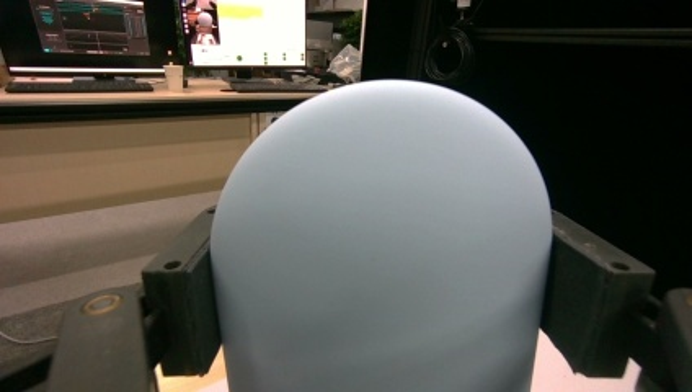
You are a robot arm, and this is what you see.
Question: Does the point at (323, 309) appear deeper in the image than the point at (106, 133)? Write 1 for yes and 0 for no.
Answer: 0

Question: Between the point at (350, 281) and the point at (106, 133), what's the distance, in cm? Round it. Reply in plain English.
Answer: Best guess: 153 cm.

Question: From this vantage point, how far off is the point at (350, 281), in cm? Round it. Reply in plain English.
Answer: Close to 7 cm.

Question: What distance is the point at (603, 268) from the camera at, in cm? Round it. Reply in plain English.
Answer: I'd say 7 cm.

